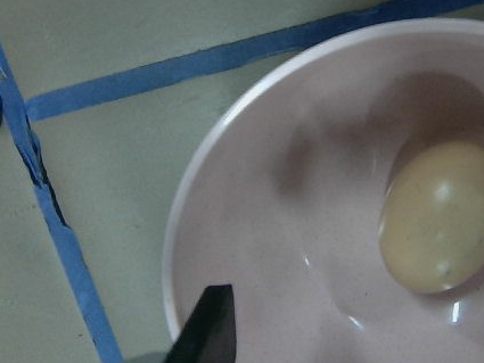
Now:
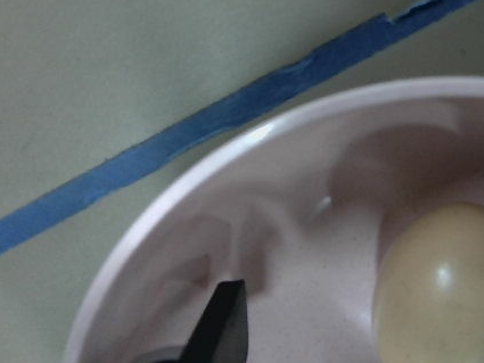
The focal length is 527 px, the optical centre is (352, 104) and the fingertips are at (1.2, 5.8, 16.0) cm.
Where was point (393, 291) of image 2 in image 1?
[405, 190]
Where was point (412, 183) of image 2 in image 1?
[431, 123]
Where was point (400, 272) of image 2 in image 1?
[412, 180]
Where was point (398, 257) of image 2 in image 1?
[411, 171]
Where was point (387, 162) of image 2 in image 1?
[418, 99]
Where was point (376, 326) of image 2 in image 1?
[382, 224]
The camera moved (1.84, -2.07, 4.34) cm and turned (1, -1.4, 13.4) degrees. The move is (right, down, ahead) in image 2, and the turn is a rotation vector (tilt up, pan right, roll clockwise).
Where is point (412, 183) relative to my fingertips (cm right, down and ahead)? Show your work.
In image 1: (431, 123)
Lens distortion: small
Without the rotation = (431, 123) rotated by (-1, 1.4, -13.4) degrees = (447, 112)
Parallax in y = 112 − 183 = -71 px
Pixels from centre = 112 − 104 = 8 px
Depth = (focal length × move down − pixels from centre × move ahead) / parallax = (527 × (-2.07) − 8 × 4.34) / (-71) = (-1090.89 − 34.72) / (-71) = -1125.61 / (-71) = 15.9 cm
Right of the camera = (x − centre x) × depth / focal length = (412 − 352) × 15.9 / 527 = 1.8 cm
Down from the camera = (y − centre y) × depth / focal length = (183 − 104) × 15.9 / 527 = 2.4 cm
From the fingertips = (right, down, depth) − fingertips = (1.8, 2.4, 15.9) − (1.2, 5.8, 16.0) = (0.6, -3.4, -0.1) cm
Between the fingers? no
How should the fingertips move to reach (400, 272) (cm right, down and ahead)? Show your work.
In image 1: (412, 180)
Lens distortion: small
Without the rotation = (412, 180) rotated by (-1, 1.4, -13.4) degrees = (442, 172)
Parallax in y = 172 − 272 = -100 px
Pixels from centre = 172 − 104 = 68 px
Depth = (focal length × move down − pixels from centre × move ahead) / parallax = (527 × (-2.07) − 68 × 4.34) / (-100) = (-1090.89 − 295.12) / (-100) = -1386.01 / (-100) = 13.9 cm
Right of the camera = (x − centre x) × depth / focal length = (400 − 352) × 13.9 / 527 = 1.3 cm
Down from the camera = (y − centre y) × depth / focal length = (272 − 104) × 13.9 / 527 = 4.4 cm
From the fingertips = (right, down, depth) − fingertips = (1.3, 4.4, 13.9) − (1.2, 5.8, 16.0) = (0.1, -1.4, -2.1) cm
Between the fingers? maybe
